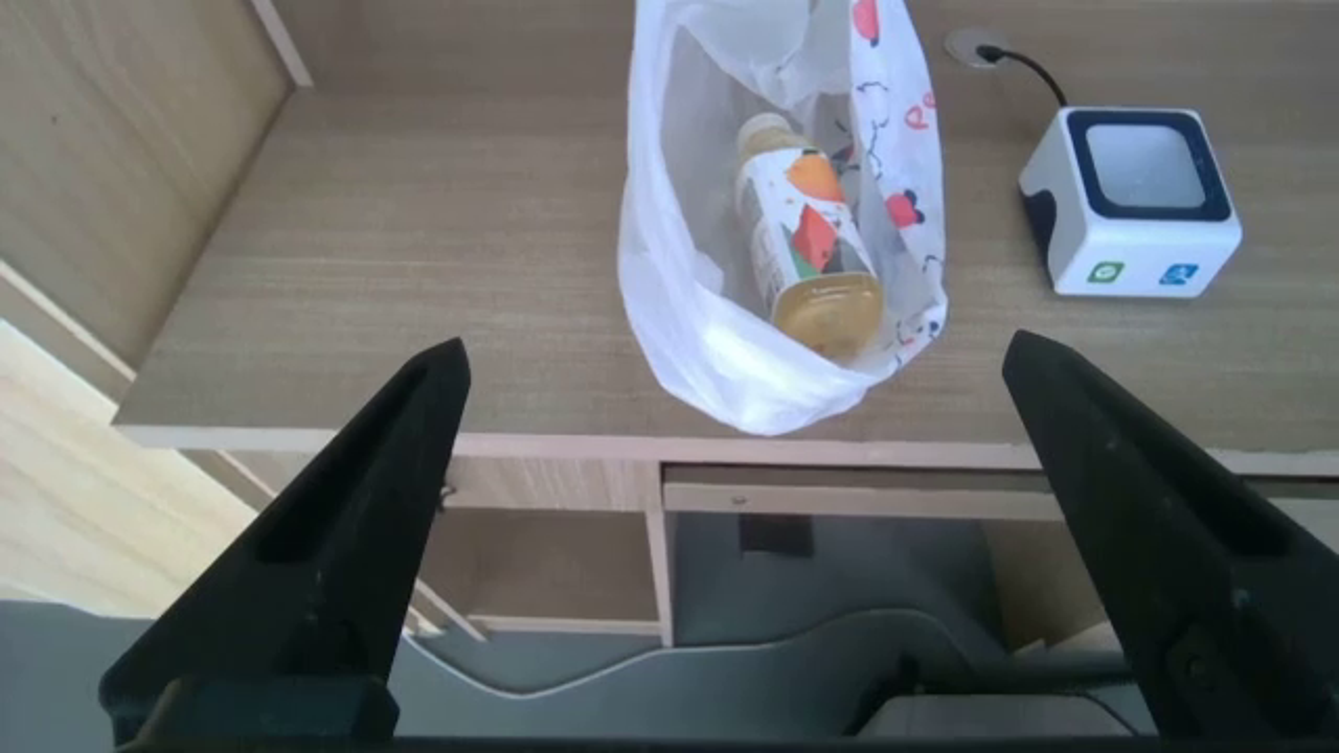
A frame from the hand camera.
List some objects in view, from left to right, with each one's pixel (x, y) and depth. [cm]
juice bottle: [810, 262], 38.9 cm
white plastic bag: [854, 74], 45.1 cm

